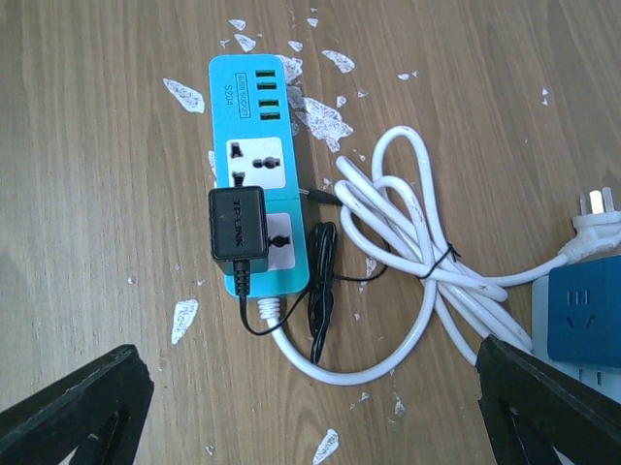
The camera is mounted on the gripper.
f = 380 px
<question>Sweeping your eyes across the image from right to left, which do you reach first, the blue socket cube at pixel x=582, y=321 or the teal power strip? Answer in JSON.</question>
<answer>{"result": "the blue socket cube"}</answer>
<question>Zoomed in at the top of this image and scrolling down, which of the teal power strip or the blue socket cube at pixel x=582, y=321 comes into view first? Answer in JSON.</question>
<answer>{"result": "the teal power strip"}</answer>
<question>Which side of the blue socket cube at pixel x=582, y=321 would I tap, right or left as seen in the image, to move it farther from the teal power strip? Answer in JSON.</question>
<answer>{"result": "left"}</answer>
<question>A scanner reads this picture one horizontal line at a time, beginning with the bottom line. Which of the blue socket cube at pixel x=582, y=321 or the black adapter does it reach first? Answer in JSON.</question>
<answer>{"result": "the blue socket cube"}</answer>
